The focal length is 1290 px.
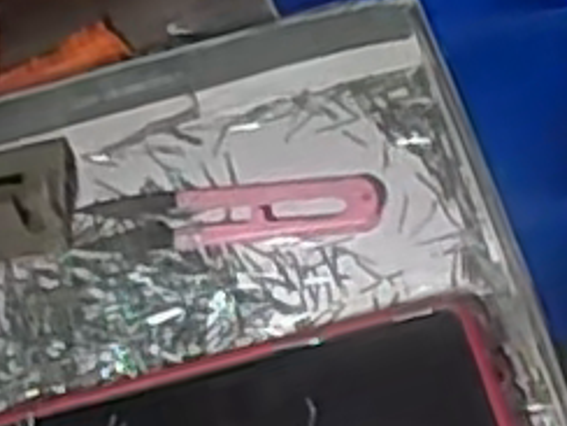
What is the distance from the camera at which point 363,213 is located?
43.2 centimetres

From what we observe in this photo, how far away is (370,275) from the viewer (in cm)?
42.6

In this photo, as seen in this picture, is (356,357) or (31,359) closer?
(356,357)

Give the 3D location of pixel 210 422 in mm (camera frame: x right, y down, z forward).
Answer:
(-22, 62, 386)

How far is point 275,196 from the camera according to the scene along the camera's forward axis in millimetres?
445

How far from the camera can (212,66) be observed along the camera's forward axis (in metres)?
0.458

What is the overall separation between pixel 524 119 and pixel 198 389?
1.581 ft

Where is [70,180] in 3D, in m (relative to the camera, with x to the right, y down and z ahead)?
(-0.076, -0.012, 0.469)

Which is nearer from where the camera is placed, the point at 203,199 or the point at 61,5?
the point at 203,199

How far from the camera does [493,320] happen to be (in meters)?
0.411

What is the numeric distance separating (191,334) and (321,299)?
0.044m

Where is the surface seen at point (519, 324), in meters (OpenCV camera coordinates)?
(0.074, 0.035, 0.402)

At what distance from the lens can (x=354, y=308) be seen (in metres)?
0.420

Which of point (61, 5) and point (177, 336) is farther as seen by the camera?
point (61, 5)

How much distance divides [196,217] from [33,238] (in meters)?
0.054

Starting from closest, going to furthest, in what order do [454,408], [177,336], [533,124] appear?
1. [454,408]
2. [177,336]
3. [533,124]

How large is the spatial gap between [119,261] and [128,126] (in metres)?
0.054

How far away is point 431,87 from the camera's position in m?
0.464

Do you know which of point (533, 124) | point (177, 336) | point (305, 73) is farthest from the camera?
point (533, 124)

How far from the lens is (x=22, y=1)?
1.672ft

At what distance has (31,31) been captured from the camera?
517 mm

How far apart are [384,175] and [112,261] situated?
0.319ft

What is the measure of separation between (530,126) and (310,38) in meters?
0.404
